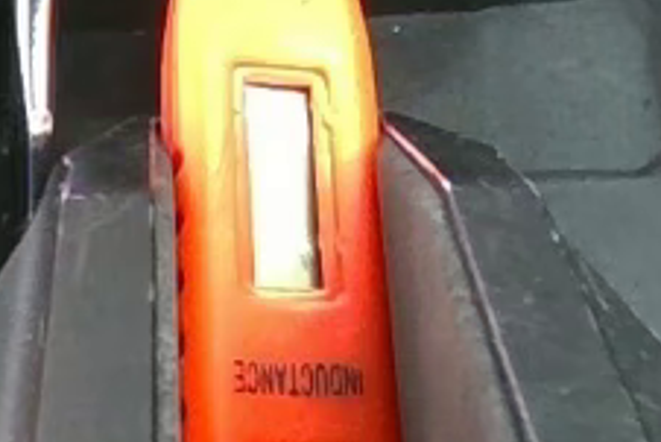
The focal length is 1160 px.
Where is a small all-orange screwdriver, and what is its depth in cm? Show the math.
Pixel: (261, 156)
Endpoints: (172, 150), (379, 145)
Size in the image = √((379 - 172)² + (150 - 145)²) = 207 px
Actual size ≈ 1.6 cm
Depth = focal length · actual size / size in the image = 1160 · 1.6 / 207 = 9.0 cm
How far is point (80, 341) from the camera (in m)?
0.07
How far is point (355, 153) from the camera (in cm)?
9.0
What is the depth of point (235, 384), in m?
0.08
